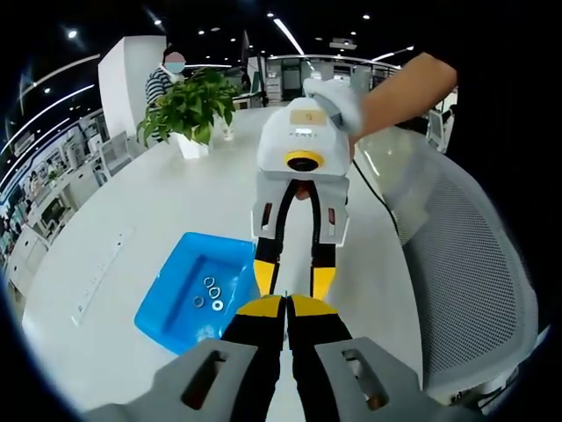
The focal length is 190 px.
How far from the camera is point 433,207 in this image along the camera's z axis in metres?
0.264

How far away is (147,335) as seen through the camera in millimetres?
129

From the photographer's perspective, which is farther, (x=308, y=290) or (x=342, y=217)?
(x=308, y=290)

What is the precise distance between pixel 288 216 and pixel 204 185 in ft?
0.870

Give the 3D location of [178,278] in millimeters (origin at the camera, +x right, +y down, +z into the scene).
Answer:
(-157, 99, 229)

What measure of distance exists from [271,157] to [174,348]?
21.0cm

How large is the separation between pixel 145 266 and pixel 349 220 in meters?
0.399

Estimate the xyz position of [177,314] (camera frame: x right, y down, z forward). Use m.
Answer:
(-0.150, 0.145, 0.200)

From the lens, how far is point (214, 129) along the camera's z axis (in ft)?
3.255

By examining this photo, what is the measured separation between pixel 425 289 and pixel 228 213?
0.393m

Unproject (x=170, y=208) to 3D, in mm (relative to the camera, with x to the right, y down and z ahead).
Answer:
(-279, -6, 394)

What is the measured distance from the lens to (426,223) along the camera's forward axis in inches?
10.72

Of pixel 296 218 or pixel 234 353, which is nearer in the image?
pixel 234 353

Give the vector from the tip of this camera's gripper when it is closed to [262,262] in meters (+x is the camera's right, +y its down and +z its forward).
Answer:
(-0.024, -0.011, 0.052)

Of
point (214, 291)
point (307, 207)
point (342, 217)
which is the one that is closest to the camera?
point (342, 217)

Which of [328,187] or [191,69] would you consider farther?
[191,69]

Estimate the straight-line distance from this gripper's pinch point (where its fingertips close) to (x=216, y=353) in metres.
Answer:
0.073

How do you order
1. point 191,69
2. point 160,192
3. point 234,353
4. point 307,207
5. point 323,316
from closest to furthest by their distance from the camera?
1. point 234,353
2. point 323,316
3. point 307,207
4. point 160,192
5. point 191,69

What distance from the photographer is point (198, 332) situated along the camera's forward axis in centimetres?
18.2

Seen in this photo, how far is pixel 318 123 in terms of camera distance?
0.112m

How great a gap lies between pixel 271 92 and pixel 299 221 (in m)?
6.428

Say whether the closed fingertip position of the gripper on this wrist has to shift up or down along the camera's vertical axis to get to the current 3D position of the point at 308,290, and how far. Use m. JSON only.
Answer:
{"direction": "down", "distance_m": 0.048}

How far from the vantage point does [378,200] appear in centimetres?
38.0

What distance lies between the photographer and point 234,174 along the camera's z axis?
0.501 m

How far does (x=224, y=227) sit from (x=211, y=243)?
3.38 inches

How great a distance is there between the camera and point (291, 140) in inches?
4.49

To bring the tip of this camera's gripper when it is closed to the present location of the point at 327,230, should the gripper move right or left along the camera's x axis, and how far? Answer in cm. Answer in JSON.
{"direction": "right", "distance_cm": 3.5}
